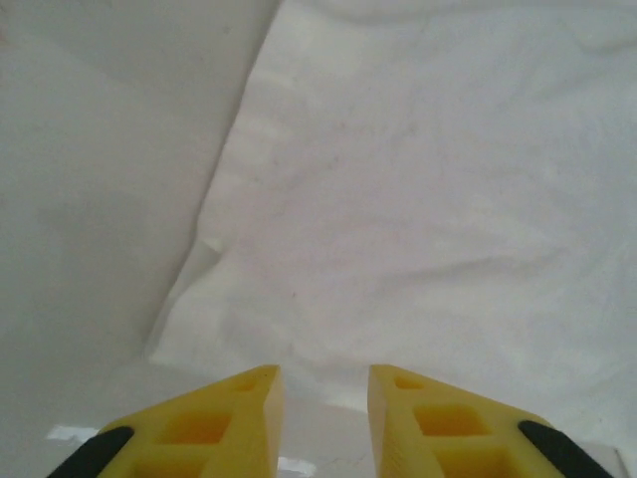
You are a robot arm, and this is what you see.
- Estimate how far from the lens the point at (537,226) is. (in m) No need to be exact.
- 0.26 metres.
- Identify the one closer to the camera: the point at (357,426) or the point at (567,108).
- The point at (357,426).
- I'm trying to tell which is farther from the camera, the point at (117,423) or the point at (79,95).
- The point at (79,95).
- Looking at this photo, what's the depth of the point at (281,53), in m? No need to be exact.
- 0.17 metres.
